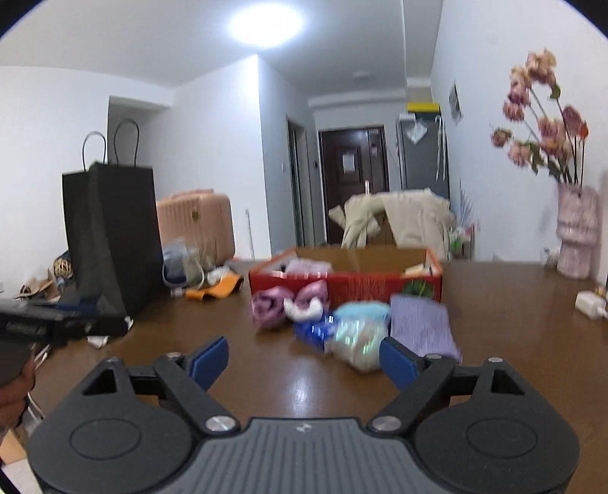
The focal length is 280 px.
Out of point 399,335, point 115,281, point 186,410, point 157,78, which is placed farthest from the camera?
point 157,78

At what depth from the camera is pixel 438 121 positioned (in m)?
2.563

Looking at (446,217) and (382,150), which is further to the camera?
(382,150)

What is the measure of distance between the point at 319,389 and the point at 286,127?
3.819 meters

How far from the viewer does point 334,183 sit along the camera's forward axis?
4857 mm

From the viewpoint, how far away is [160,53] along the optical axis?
1990mm

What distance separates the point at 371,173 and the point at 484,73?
11.894ft

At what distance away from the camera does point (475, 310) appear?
419 millimetres

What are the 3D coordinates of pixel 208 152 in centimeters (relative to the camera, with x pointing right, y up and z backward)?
(-117.0, 145.7, -303.2)

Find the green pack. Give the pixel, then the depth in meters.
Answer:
(359, 342), 0.293 meters

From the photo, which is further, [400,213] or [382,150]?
[382,150]

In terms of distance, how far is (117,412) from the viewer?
1.99 inches

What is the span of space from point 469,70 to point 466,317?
6.116ft

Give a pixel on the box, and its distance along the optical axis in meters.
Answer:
(344, 281), 0.443 meters

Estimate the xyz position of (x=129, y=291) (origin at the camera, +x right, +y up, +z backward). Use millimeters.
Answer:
(-365, -35, -504)

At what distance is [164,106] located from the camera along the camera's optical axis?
2.941 m

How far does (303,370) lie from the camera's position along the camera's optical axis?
32.3 centimetres

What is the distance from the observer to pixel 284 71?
3.083m

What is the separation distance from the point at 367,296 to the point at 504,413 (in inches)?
15.42
